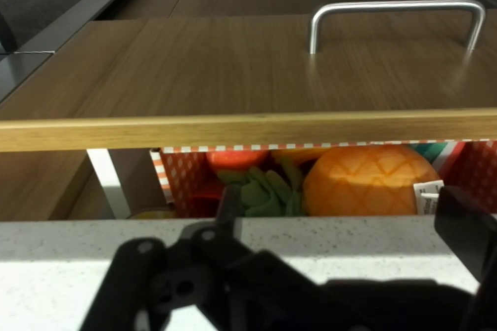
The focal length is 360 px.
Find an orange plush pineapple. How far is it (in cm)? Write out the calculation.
Location: (361, 177)
Endpoints: (304, 181), (438, 179)
Size in pixels = √((438 − 304)² + (181 − 179)²) = 134 px
Actual size ≈ 9.0 cm
Depth = focal length × actual size ÷ size in pixels = 360 × 9.0 ÷ 134 = 24.2 cm
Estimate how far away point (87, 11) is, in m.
0.489
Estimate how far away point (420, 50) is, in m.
0.229
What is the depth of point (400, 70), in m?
0.208
